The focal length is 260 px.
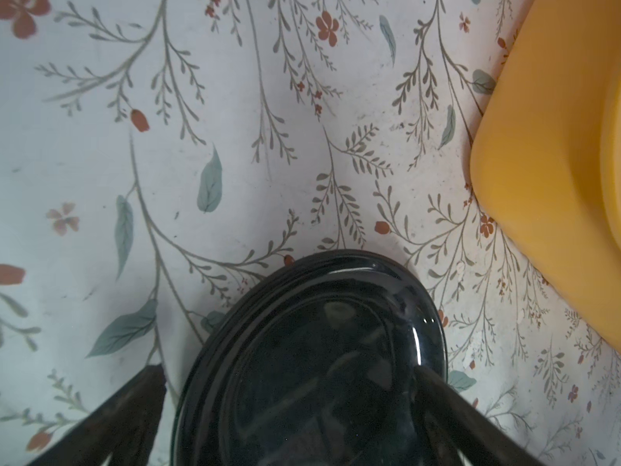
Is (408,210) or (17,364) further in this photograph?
(408,210)

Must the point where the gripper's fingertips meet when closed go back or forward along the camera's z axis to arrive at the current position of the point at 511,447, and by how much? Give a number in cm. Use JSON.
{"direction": "back", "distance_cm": 3.4}

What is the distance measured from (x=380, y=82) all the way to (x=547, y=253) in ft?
0.467

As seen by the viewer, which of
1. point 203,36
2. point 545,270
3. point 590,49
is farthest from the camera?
point 545,270

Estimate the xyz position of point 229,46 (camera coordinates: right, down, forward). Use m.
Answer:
(-0.036, -0.077, 0.111)

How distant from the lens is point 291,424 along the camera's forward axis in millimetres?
130

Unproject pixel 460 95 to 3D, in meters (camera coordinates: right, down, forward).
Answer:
(0.095, -0.082, 0.175)

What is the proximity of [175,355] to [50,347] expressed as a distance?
0.045m

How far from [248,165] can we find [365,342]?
0.356ft

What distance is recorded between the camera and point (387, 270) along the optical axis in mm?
135

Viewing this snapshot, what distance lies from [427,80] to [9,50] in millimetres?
194

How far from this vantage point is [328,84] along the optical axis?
13.4cm

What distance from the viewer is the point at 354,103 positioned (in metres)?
0.142

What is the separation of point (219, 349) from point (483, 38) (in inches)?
9.18

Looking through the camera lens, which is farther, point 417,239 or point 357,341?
point 417,239

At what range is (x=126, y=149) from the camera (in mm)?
96

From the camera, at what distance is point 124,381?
100 millimetres

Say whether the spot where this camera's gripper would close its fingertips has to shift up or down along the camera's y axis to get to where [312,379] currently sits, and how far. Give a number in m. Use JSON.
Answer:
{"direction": "down", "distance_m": 0.020}

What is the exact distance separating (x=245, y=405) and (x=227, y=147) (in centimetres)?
11.0

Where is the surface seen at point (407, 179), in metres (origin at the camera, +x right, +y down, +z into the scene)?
(0.057, -0.030, 0.162)

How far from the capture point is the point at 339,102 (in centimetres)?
13.7

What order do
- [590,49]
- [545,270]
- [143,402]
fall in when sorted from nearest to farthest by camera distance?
[143,402]
[590,49]
[545,270]

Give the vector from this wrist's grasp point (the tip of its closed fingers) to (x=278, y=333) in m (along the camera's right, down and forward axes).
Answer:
(-0.005, -0.007, 0.025)

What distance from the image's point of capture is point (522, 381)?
0.766 ft

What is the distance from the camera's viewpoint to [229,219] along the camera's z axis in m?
0.114

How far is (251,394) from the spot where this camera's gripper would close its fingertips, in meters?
0.035
